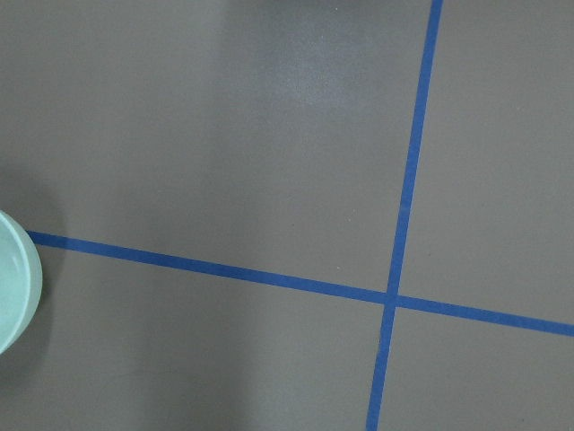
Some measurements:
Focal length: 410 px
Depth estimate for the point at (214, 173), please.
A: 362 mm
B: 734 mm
A
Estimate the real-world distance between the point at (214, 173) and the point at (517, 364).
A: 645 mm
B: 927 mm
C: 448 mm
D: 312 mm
D
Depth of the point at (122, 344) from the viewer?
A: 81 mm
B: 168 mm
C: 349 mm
C
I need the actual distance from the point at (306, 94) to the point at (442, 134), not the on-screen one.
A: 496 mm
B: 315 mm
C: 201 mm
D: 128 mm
D
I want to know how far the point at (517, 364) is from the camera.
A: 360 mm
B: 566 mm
A
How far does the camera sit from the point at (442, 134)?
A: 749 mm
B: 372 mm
B
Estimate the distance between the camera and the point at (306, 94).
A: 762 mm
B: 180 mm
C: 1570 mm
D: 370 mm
D
